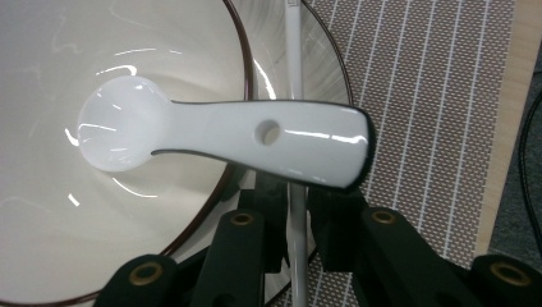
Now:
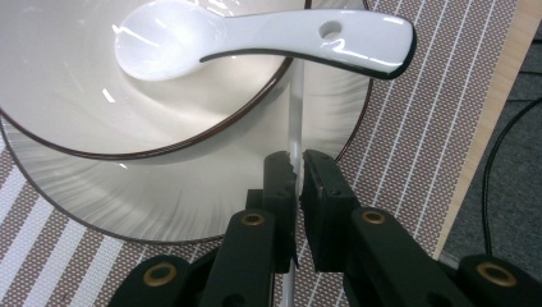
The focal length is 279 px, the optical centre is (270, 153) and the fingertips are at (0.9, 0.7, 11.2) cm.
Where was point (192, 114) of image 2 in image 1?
[169, 196]
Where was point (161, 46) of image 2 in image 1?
[121, 130]
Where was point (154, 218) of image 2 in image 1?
out of view
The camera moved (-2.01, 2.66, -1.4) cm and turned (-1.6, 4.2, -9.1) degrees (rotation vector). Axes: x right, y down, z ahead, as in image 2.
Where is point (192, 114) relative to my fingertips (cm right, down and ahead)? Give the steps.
Match in image 1: (169, 196)
Lens distortion: small
With the camera's turn undone = (169, 196) rotated by (1.6, -4.2, 9.1) degrees = (140, 171)
Parallax in y = 171 − 114 = 57 px
Pixels from centre = 171 − 153 = 18 px
Depth = (focal length × move down − pixels from centre × move ahead) / parallax = (279 × 2.66 − 18 × (-1.4)) / 57 = (742.14 − (-25.2)) / 57 = 767.34 / 57 = 13.5 cm
Right of the camera = (x − centre x) × depth / focal length = (192 − 270) × 13.5 / 279 = -3.8 cm
Down from the camera = (y − centre y) × depth / focal length = (114 − 153) × 13.5 / 279 = -1.9 cm
From the fingertips = (right, down, depth) − fingertips = (-3.8, -1.9, 13.5) − (0.9, 0.7, 11.2) = (-4.7, -2.6, 2.3) cm
Would the fingertips close on that exact spot? no
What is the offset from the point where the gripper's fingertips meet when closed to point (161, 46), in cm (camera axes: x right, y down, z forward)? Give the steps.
Match in image 1: (121, 130)
Lens distortion: small
With the camera's turn undone = (121, 130) rotated by (1.6, -4.2, 9.1) degrees = (100, 95)
Parallax in x = 100 − 161 = -61 px
Pixels from centre = 100 − 270 = -170 px
Depth = (focal length × move right − pixels from centre × move ahead) / parallax = (279 × (-2.01) − (-170) × (-1.4)) / (-61) = (-560.79 − 238) / (-61) = -798.79 / (-61) = 13.1 cm
Right of the camera = (x − centre x) × depth / focal length = (161 − 270) × 13.1 / 279 = -5.1 cm
Down from the camera = (y − centre y) × depth / focal length = (46 − 153) × 13.1 / 279 = -5.0 cm
From the fingertips = (right, down, depth) − fingertips = (-5.1, -5.0, 13.1) − (0.9, 0.7, 11.2) = (-6.0, -5.7, 1.9) cm
Would the fingertips close on that exact spot? no
